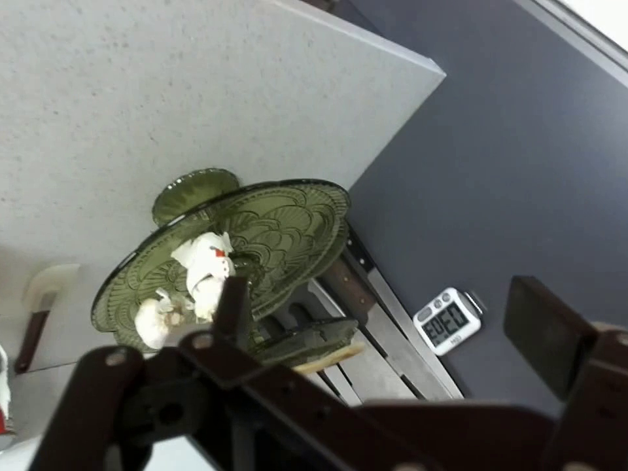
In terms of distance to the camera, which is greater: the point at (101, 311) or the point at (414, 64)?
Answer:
point at (414, 64)
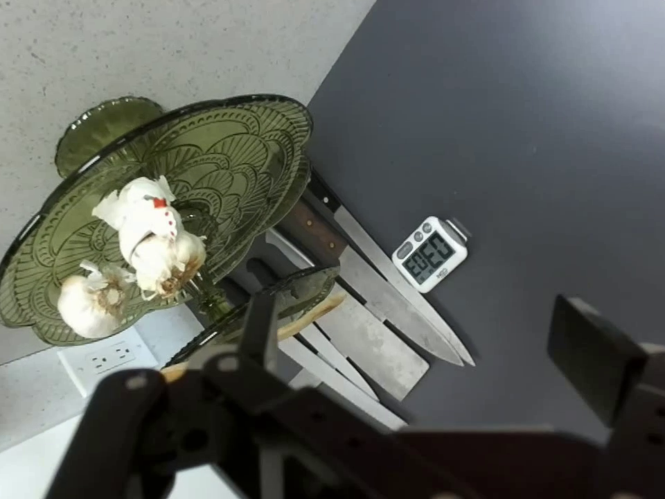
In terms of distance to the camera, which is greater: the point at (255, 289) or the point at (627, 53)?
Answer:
point at (255, 289)
